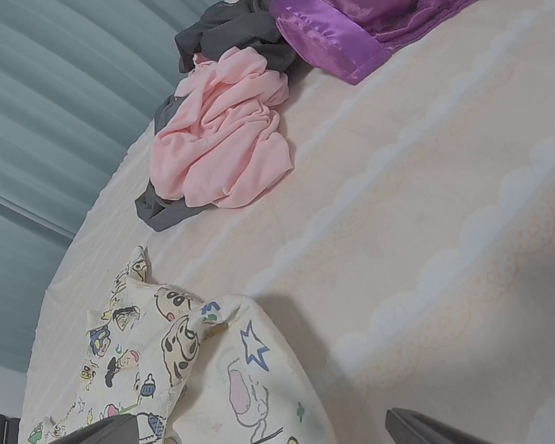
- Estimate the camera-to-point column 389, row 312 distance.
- 11.9 centimeters
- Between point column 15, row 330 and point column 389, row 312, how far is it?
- 245.8 centimeters
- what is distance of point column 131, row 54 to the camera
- 111.0 centimeters
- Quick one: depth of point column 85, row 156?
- 121.4 centimeters
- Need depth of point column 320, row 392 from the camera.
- 11.5 centimeters
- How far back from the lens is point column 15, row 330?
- 136.6 centimeters
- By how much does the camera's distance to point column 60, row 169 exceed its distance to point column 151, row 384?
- 101.7 centimeters
